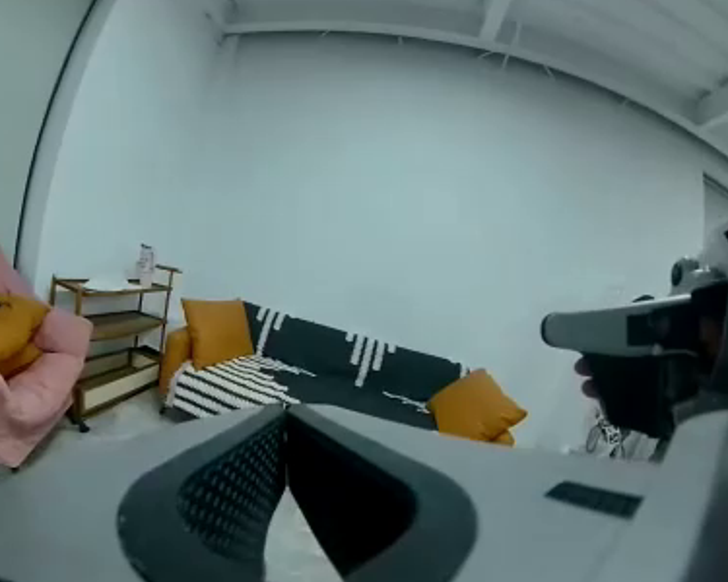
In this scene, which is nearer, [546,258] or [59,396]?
[59,396]

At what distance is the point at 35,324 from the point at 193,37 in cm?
234.8

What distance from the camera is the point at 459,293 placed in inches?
82.54

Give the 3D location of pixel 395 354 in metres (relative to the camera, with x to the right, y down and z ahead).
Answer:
(0.215, 0.426, 2.025)

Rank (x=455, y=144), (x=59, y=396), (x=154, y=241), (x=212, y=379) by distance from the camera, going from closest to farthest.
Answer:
(x=59, y=396) < (x=212, y=379) < (x=154, y=241) < (x=455, y=144)

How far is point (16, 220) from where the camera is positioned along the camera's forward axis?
0.829 m

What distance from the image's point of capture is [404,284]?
6.867 ft

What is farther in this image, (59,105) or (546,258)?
(546,258)

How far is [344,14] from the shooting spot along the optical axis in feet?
5.782

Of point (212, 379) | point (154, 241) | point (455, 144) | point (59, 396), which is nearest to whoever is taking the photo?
point (59, 396)

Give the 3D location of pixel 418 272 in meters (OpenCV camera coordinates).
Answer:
(0.381, -0.126, 2.089)

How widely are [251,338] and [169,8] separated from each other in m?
2.536

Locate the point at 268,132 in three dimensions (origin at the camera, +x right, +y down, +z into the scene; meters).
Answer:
(-0.709, -1.260, 2.010)

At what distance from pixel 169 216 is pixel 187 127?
76.3 centimetres

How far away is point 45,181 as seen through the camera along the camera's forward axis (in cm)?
85.4

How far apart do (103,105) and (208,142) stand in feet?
3.364

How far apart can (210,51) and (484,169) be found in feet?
8.127

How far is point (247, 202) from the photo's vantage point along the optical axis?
6.714 ft

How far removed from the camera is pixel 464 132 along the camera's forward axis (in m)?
2.017

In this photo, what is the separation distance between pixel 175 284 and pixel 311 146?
1528mm

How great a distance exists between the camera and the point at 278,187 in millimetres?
2043

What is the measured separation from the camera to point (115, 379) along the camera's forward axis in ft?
4.392

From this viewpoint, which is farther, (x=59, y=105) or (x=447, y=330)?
(x=447, y=330)
